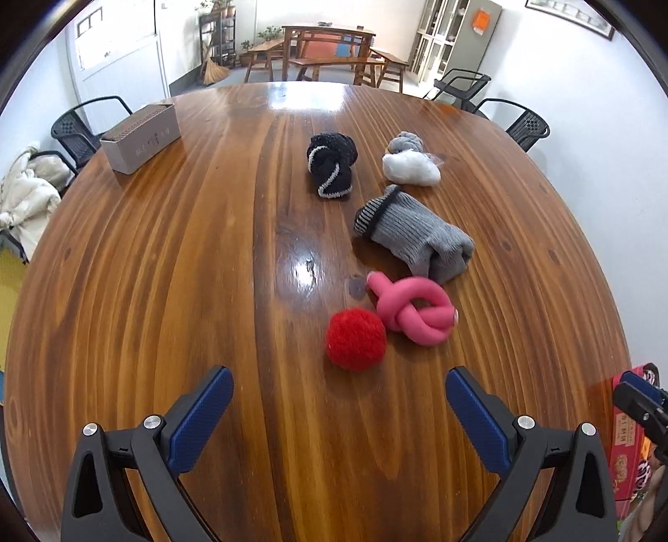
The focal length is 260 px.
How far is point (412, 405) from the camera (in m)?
0.166
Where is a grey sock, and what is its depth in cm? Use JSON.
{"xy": [437, 251], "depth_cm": 16.9}
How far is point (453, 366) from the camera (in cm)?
18.3
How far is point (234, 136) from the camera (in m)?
0.289
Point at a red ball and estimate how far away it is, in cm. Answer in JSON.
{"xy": [355, 341], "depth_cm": 14.6}
